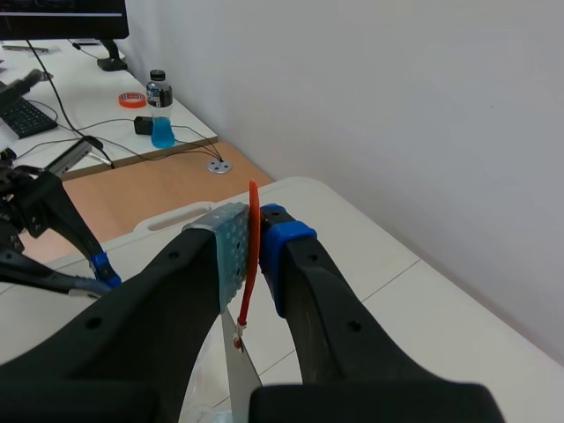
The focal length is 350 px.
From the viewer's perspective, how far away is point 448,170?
61.0cm

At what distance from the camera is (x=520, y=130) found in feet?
1.658

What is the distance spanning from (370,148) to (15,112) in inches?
42.82

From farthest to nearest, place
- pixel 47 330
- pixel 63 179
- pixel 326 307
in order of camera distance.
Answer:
pixel 63 179, pixel 47 330, pixel 326 307

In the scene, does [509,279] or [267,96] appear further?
[267,96]

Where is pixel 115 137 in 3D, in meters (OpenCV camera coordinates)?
(-0.530, -0.223, 1.056)

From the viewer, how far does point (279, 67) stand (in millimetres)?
851

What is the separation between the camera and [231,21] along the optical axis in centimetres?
93.4

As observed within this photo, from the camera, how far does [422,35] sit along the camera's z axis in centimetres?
56.7

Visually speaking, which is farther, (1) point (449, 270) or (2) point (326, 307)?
(1) point (449, 270)

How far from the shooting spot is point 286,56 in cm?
81.9

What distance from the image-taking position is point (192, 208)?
56.8cm

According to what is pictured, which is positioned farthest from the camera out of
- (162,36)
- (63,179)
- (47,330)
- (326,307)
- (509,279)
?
(162,36)

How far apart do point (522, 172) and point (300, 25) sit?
0.536 metres

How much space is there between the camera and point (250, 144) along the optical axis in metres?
1.064

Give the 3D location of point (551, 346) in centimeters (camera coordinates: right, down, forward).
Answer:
(44.4, 23.1, 57.1)

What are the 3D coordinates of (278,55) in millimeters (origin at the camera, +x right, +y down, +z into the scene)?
(-19, -377, 839)

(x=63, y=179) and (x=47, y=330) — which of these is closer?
(x=47, y=330)

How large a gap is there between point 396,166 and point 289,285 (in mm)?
642

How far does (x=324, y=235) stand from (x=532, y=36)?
399mm

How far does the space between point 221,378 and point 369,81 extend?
578 millimetres

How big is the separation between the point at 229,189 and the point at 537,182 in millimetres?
700

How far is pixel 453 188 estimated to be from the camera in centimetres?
61.5
